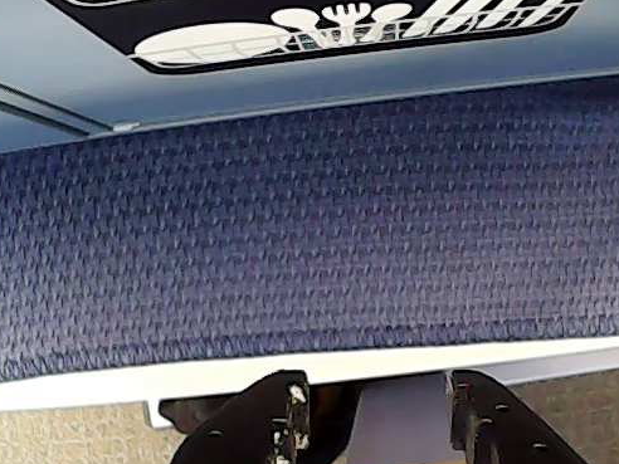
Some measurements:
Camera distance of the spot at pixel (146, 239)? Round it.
approx. 28 cm
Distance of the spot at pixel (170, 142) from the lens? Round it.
approx. 28 cm
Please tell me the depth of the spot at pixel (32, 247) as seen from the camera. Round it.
approx. 29 cm
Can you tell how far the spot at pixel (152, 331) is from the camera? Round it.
approx. 29 cm
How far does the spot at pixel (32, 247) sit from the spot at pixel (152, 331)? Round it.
approx. 5 cm
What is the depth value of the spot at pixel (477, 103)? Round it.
approx. 27 cm
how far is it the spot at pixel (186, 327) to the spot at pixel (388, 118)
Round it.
approx. 10 cm
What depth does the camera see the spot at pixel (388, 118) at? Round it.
approx. 27 cm
